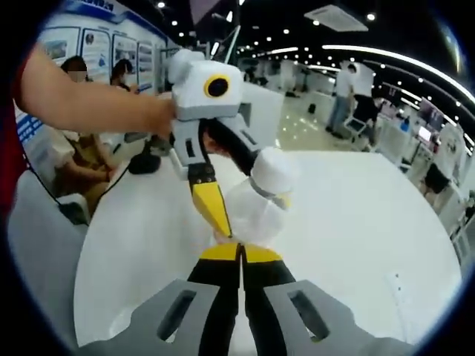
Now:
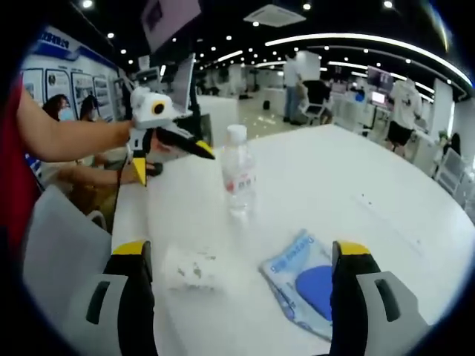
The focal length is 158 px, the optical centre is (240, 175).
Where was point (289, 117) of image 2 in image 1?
[332, 127]
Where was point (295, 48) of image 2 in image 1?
[351, 58]
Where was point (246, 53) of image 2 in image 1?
[301, 52]
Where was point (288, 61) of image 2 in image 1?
[342, 70]
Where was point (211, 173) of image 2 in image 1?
[224, 190]
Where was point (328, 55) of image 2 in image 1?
[382, 74]
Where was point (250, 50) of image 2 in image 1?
[306, 49]
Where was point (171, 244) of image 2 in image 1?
[139, 283]
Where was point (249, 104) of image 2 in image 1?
[294, 103]
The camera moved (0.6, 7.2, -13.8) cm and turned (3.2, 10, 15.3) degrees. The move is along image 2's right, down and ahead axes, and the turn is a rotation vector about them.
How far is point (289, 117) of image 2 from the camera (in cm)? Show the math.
In image 1: (332, 127)
Lens distortion: too large to triangulate
Depth: about 334.5 cm
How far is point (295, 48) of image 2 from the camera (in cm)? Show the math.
In image 1: (351, 58)
Lens distortion: too large to triangulate
Depth: about 372.7 cm
